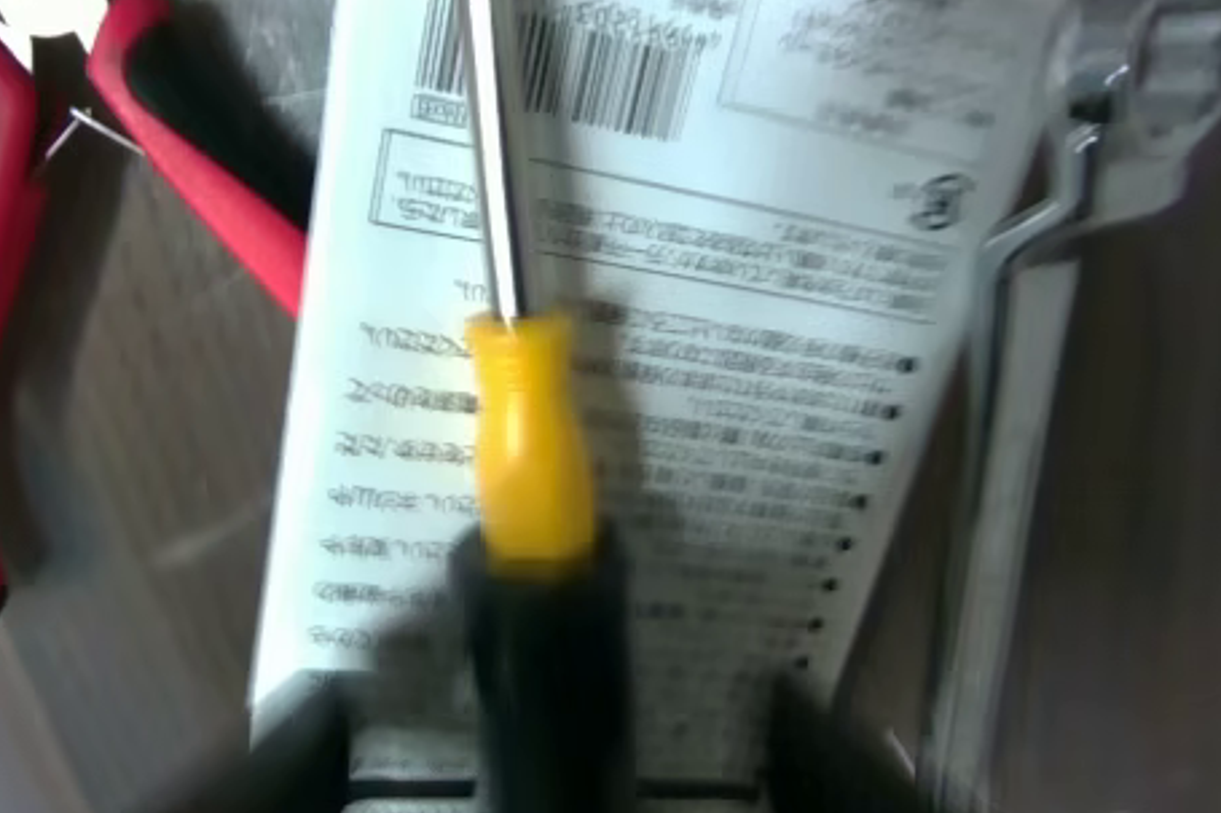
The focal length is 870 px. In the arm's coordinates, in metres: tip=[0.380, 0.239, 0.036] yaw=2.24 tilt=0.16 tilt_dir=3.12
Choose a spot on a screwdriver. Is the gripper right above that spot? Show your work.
Screwdriver: at (535, 567)
Going straight down, the gripper lands at: (540, 740)
Gap right in the image ≈ -0.001 m
Gap up in the image ≈ 0.023 m
Image right, in the arm's axes = (cos(yaw), sin(yaw)) = (cos(2.24), sin(2.24)) = (-0.620, 0.784)
Image up, in the arm's axes = (-sin(yaw), cos(yaw)) = (-0.784, -0.620)
Move = gap right × image right + gap up × image up = -0.001 × (-0.620, 0.784) + 0.023 × (-0.784, -0.620) = (-0.017, -0.015) m
New position = tip + move = (0.380, 0.239) + (-0.017, -0.015) = (0.363, 0.224) m
Distance to move = √((-0.017)² + (-0.015)²) = 0.023 m
Lined up (within 0.02 m)? 0.023 ≥ 0.02, so no
